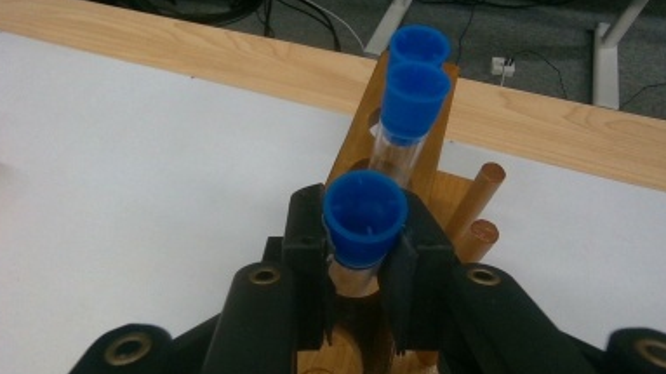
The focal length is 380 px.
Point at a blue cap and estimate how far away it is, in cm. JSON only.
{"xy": [364, 206], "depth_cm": 8.7}
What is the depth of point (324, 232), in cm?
8.1
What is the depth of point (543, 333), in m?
0.06
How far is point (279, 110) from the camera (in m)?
0.27
